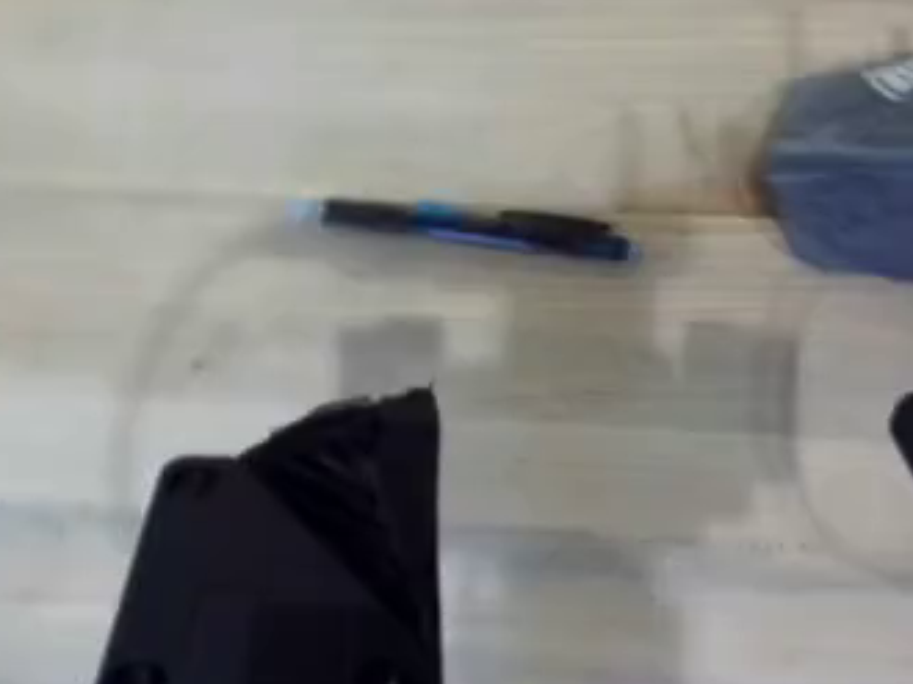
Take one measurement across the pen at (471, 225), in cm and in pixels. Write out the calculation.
Actual size ≈ 14.3 cm
Edge pixels: (297, 206), (635, 244)
Size in pixels = √((635 - 297)² + (244 - 206)²) = 340 px
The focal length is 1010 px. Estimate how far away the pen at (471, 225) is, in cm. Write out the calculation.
Distance = focal length · actual size / size in pixels = 1010 · 14.3 / 340 = 42.5 cm
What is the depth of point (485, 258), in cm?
42.8
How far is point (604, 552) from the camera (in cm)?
43.2
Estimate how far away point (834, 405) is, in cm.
42.8
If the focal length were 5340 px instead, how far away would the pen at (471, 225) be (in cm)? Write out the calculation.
Distance = focal length · actual size / size in pixels = 5340 · 14.3 / 340 = 224.6 cm
